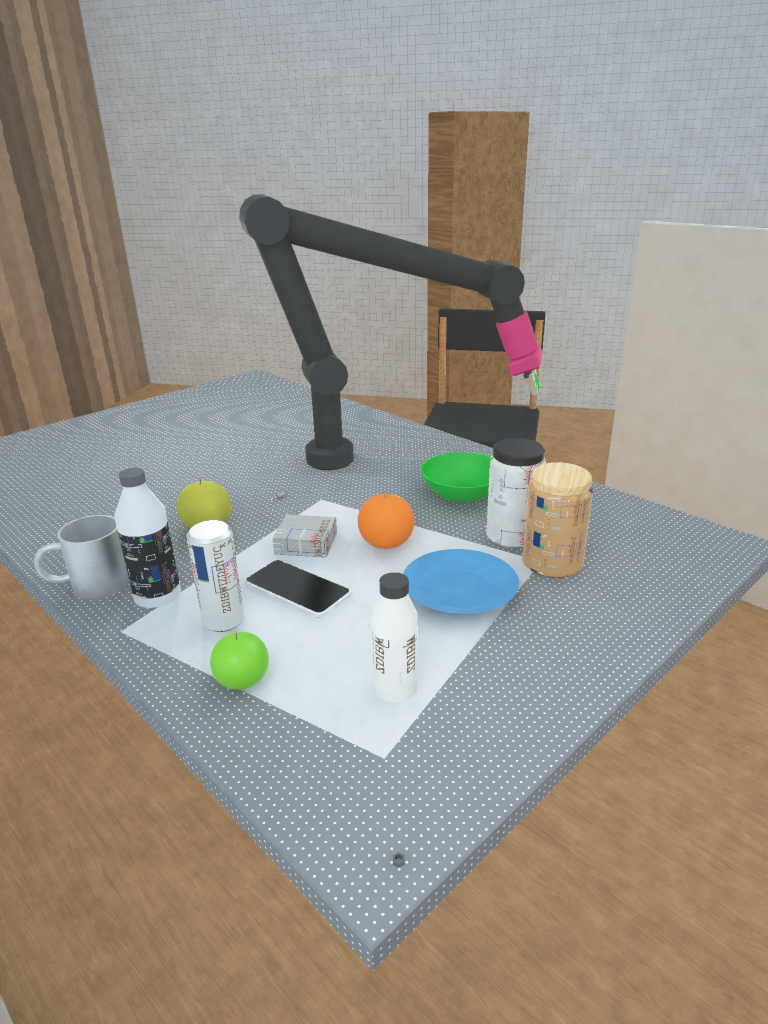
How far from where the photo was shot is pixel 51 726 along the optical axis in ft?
6.506

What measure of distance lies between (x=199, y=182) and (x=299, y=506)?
12.029ft

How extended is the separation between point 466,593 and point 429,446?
0.513m

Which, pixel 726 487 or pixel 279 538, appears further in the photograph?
pixel 726 487

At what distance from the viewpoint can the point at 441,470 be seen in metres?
1.220

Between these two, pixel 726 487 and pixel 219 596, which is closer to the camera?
pixel 219 596

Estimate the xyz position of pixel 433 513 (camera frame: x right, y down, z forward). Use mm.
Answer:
(80, 2, 1129)

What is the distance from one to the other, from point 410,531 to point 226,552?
296 mm

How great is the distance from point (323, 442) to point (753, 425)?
1.585 metres

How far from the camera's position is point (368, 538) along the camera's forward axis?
3.303 feet

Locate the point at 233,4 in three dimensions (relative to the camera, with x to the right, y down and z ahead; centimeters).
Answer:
(-79.0, -266.5, 365.0)

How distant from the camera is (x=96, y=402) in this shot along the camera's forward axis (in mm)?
4291

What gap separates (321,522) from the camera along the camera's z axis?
105.1 centimetres

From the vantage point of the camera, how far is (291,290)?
1.136m

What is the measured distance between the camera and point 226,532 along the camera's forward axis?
818mm

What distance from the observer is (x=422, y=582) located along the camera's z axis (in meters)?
0.939

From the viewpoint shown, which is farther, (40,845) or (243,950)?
(40,845)
